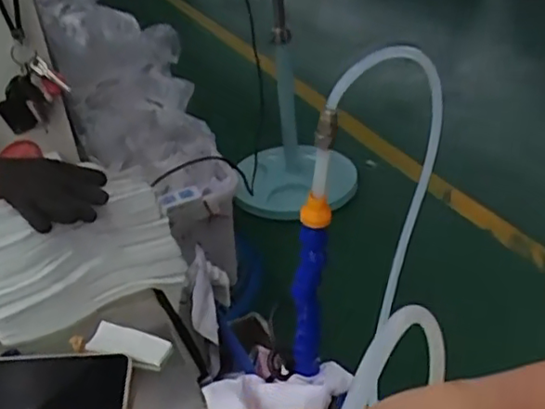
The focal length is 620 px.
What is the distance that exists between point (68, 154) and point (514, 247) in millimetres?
1398

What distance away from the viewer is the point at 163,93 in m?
1.61

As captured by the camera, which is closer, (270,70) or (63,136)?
(63,136)

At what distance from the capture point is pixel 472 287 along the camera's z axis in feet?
5.98

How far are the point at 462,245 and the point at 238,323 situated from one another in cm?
81.6

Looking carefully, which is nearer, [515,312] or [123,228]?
[123,228]

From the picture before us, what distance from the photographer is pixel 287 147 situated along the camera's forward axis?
208.0 centimetres

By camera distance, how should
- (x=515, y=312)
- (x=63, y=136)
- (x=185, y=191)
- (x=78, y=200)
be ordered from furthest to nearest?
(x=515, y=312)
(x=185, y=191)
(x=63, y=136)
(x=78, y=200)

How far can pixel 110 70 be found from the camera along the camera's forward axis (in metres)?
1.69

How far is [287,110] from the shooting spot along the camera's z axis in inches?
78.86

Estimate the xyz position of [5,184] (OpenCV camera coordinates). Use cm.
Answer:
(-28.6, -2.2, 65.5)

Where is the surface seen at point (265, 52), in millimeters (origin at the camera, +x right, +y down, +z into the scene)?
(-23, -462, 1861)

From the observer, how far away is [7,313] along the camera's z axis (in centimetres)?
60.5

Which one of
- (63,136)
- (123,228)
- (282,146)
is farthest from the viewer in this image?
(282,146)

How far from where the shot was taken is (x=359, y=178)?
7.051ft

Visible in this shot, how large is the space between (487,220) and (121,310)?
1.45m

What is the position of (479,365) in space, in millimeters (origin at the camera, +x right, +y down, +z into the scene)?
(598, 466, 1801)

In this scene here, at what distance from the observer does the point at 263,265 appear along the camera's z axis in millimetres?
1804

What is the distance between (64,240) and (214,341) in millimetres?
450

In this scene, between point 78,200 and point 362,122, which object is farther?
point 362,122

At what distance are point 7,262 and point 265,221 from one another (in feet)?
4.51

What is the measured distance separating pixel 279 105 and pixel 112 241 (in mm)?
1395

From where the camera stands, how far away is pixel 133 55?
1712mm
